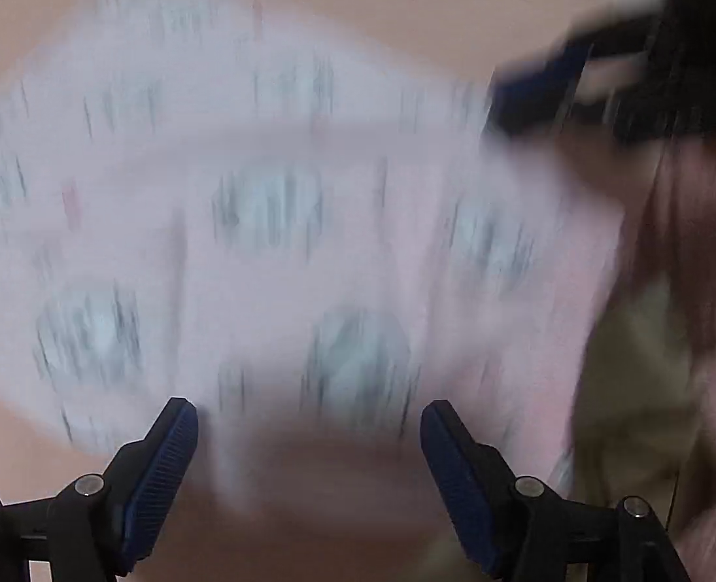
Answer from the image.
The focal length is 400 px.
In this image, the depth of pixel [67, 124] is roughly 15 cm.
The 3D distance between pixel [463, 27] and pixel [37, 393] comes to 33 cm.
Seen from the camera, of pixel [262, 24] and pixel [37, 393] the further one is pixel [262, 24].
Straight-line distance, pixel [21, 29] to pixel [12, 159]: 18 cm.
